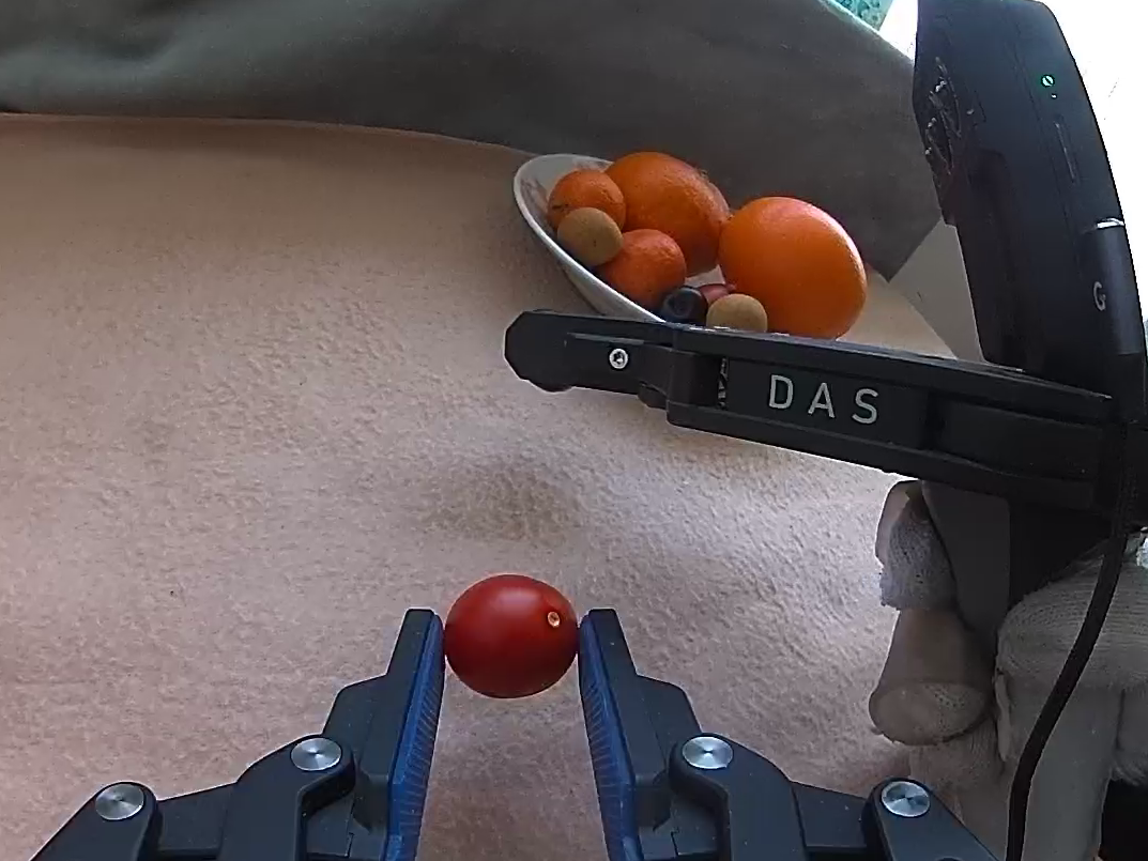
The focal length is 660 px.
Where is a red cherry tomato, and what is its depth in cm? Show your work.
Pixel: (509, 625)
Edges: (444, 636), (577, 636)
Size in pixels = 577 - 444 = 133 px
Real size ≈ 2.4 cm
Distance = focal length * real size / size in pixels = 660 * 2.4 / 133 = 11.9 cm
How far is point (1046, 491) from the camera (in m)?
0.08
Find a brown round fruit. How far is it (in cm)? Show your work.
Pixel: (586, 233)
Edges: (567, 212), (612, 258)
Size in pixels = sqrt((612 - 567)^2 + (258 - 212)^2) = 64 px
Real size ≈ 2.7 cm
Distance = focal length * real size / size in pixels = 660 * 2.7 / 64 = 27.8 cm
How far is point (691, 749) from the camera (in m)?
0.08
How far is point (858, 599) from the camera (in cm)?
21.4
